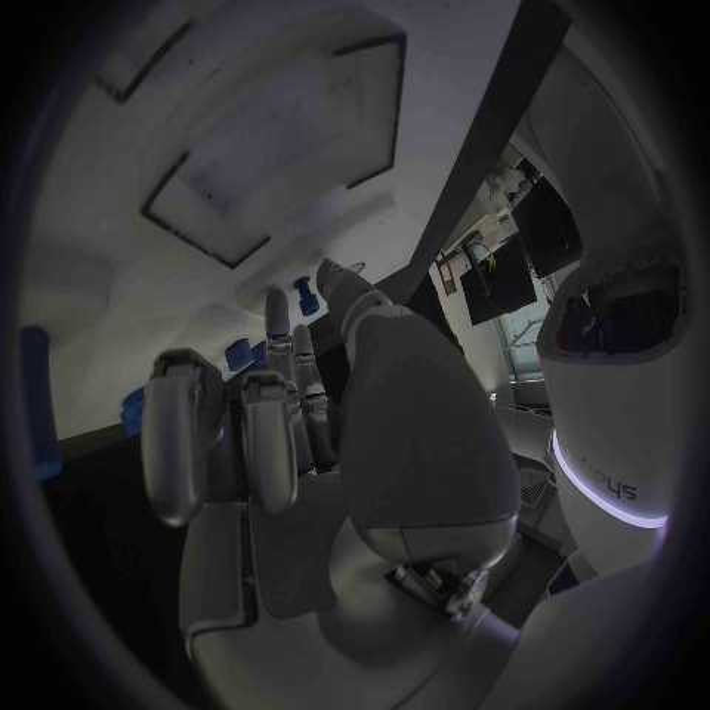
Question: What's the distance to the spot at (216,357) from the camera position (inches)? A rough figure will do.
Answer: Its depth is about 7 in.

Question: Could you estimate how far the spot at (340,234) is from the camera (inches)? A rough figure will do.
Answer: Depth: 4 in.

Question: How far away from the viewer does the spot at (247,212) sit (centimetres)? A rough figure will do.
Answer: Approximately 5 cm.

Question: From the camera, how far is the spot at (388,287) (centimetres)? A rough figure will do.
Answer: I'd say 35 cm.

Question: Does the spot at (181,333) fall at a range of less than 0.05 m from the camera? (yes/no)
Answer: No.

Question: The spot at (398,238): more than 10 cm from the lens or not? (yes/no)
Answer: Yes.

